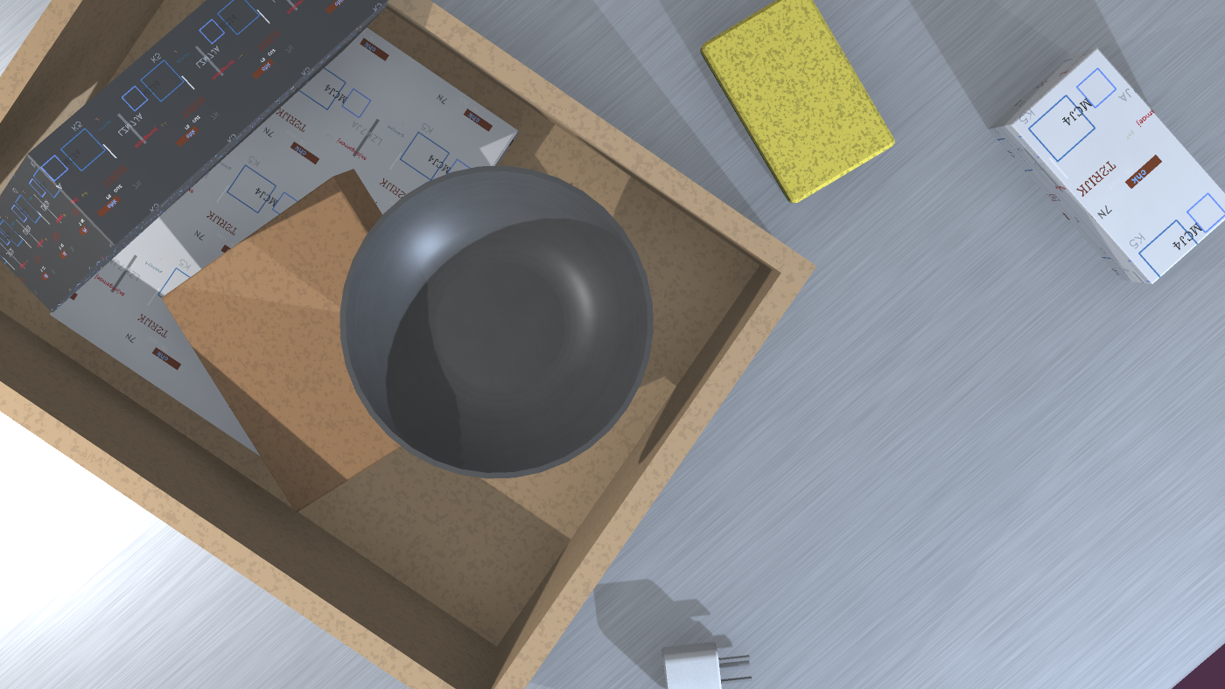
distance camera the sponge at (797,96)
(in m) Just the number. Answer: 1.34
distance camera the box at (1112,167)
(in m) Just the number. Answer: 1.29
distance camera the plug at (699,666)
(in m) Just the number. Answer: 1.35
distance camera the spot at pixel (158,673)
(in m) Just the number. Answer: 1.38
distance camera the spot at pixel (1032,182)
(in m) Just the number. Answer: 1.37
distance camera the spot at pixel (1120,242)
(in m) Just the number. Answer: 1.29
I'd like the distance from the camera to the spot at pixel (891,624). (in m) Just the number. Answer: 1.38
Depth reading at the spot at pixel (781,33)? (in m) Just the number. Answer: 1.34
